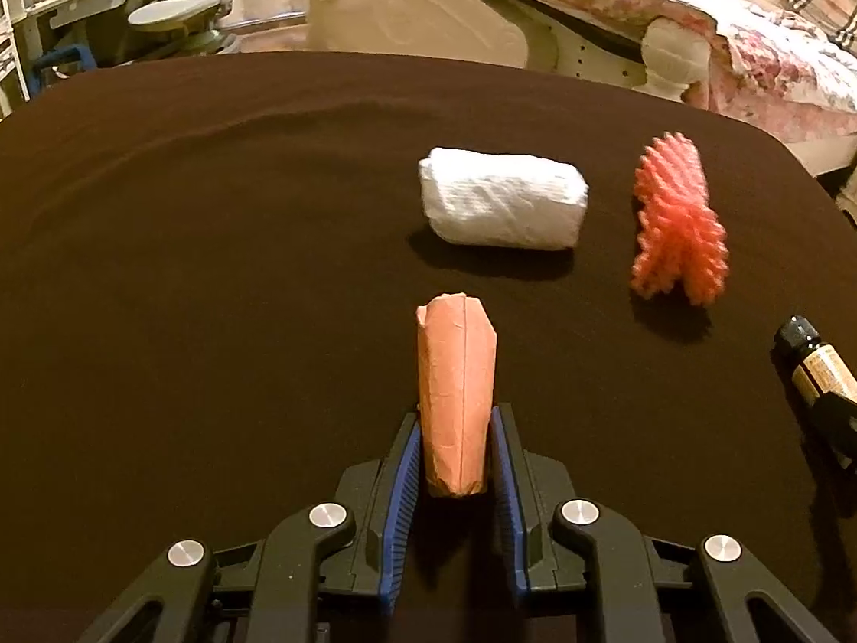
If a photographer sorted just the salmon-pink folded paper packet seen at (458, 393) and the white rolled paper wad into near and far layers, would the white rolled paper wad go in the foreground or the background?
a) the foreground
b) the background
b
After applying np.flipud to the image, which would appear higher, the white rolled paper wad or the salmon-pink folded paper packet seen at (458, 393)?
a) the white rolled paper wad
b) the salmon-pink folded paper packet
b
If the camera were focused on the white rolled paper wad, would switching to the salmon-pink folded paper packet seen at (458, 393) mean focusing nearer?
a) yes
b) no
a
